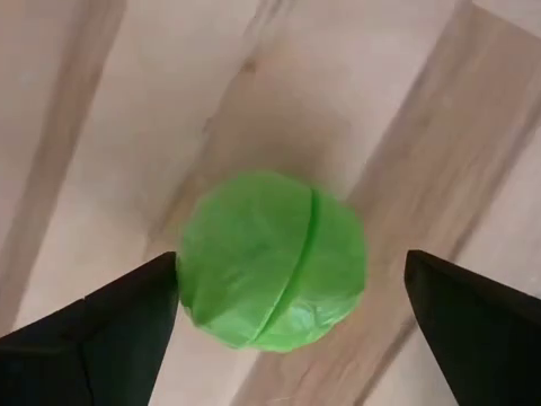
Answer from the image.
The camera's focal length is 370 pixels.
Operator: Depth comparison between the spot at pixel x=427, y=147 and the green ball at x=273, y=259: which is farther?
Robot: The spot at pixel x=427, y=147.
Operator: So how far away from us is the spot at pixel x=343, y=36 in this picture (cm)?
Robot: 10.8 centimetres.
